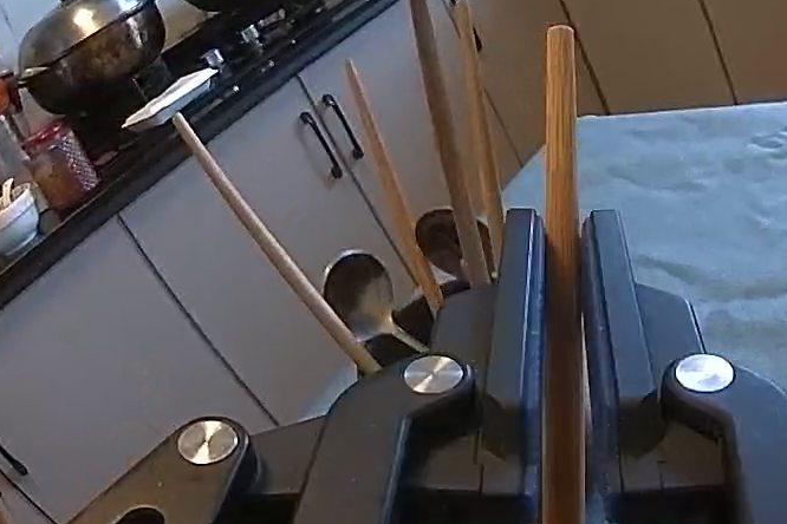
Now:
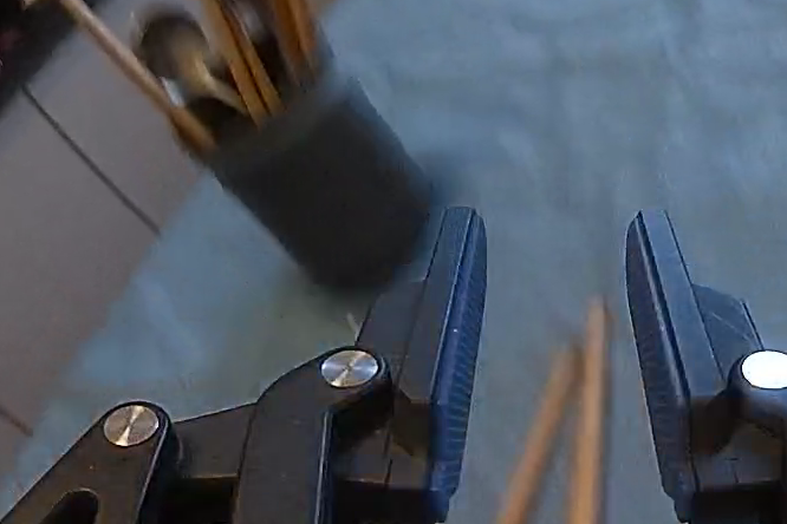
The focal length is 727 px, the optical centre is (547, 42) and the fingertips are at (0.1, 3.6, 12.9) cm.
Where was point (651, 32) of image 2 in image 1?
out of view
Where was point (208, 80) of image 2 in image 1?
[392, 326]
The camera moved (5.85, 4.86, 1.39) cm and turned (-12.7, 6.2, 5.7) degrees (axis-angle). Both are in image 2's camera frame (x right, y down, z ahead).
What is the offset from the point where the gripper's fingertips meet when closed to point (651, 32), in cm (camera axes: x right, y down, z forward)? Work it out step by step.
In image 1: out of view, so can't triangulate
Depth by eye ≈ 35.9 cm
Right of the camera = (x − centre x) × depth ÷ focal length = (651 − 547) × 35.9 ÷ 727 = 5.1 cm
Down from the camera = (y − centre y) × depth ÷ focal length = (32 − 42) × 35.9 ÷ 727 = -0.5 cm
From the fingertips = (right, down, depth) − fingertips = (5.1, -0.5, 35.9) − (0.1, 3.6, 12.9) = (5.0, -4.1, 23.0) cm
Is that point where the fingertips would close? no
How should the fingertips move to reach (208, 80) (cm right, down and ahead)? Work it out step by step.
In image 1: (392, 326)
Lens distortion: too large to triangulate
Depth by eye ≈ 29.3 cm
Right of the camera ≈ -14.8 cm
Down from the camera ≈ 1.7 cm
From the fingertips = (right, down, depth) − fingertips = (-14.8, 1.7, 29.3) − (0.1, 3.6, 12.9) = (-14.9, -1.9, 16.4) cm
Is that point where the fingertips would close? no
